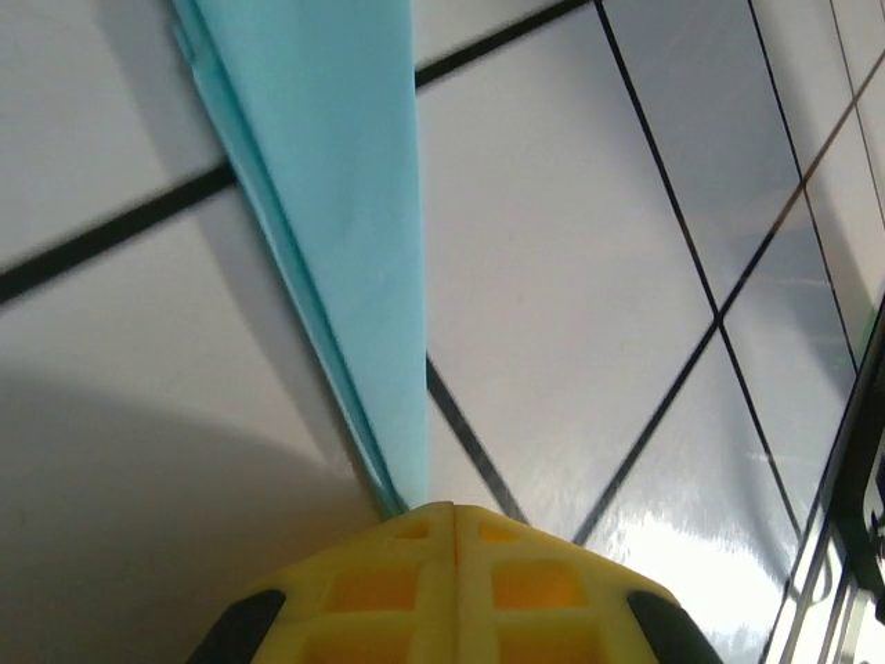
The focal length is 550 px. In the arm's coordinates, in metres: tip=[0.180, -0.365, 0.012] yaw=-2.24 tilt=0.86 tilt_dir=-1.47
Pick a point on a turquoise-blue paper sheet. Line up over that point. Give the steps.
Turquoise-blue paper sheet: pixel (306, 82)
Going straight down, the gripper lands at: (432, 529)
Gap right in the image ~ -0.026 m
Gap up in the image ~ 0.074 m
Image right, in the arm's axes = (cos(yaw), sin(yaw)) = (cos(-2.24), sin(-2.24)) = (-0.620, -0.784)
Image up, in the arm's axes = (-sin(yaw), cos(yaw)) = (0.784, -0.620)
Move = gap right * image right + gap up * image up = -0.026 * (-0.620, -0.784) + 0.074 * (0.784, -0.620) = (0.074, -0.025) m
Goal = tip + move = (0.180, -0.365) + (0.074, -0.025) = (0.254, -0.390) m
Distance to move = sqrt(0.074**2 + (-0.025)**2) = 0.078 m
Lined up before moving (within 0.02 m)? 0.078 >= 0.02, so no
